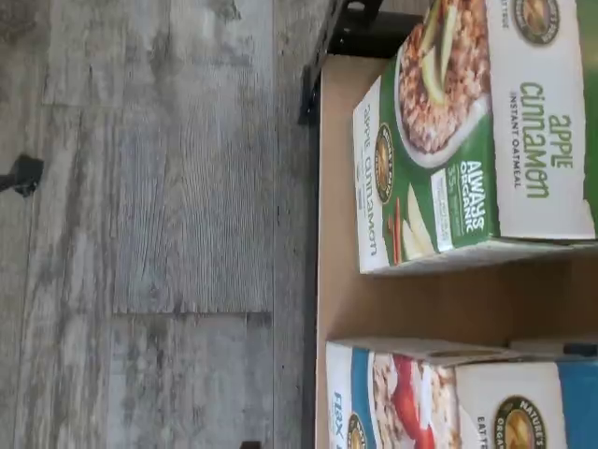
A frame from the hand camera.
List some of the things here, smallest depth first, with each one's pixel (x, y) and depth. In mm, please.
green oatmeal box: [476, 143]; 230 mm
cardboard box: [383, 393]; 278 mm
black plastic part: [349, 27]; 401 mm
cardboard box: [492, 305]; 428 mm
black plastic part: [24, 176]; 476 mm

